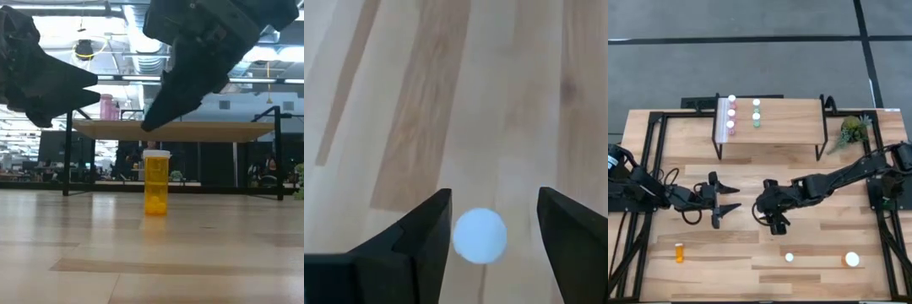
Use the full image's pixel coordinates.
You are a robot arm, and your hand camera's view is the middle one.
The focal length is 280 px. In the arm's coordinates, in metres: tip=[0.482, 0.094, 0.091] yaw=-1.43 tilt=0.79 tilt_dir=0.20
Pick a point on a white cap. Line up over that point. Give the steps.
White cap: at (480, 235)
Going straight down, the gripper lands at: (495, 215)
Offset right in the picture ≈ -0.007 m
Offset up in the picture ≈ -0.010 m
Picture right, in the arm's axes = (cos(yaw), sin(yaw)) = (cos(-1.43), sin(-1.43)) = (0.140, -0.990)
Picture up, in the arm's axes = (-sin(yaw), cos(yaw)) = (0.990, 0.140)
Move = offset right × picture right + offset up × picture up = -0.007 × (0.140, -0.990) + (-0.010) × (0.990, 0.140) = (-0.011, 0.006) m
Target = tip + move = (0.482, 0.094) + (-0.011, 0.006) = (0.471, 0.100) m
Length of the move = √((-0.011)² + 0.006²) = 0.013 m
Lined up before moving (within 0.02 m)? 0.013 < 0.02, so yes
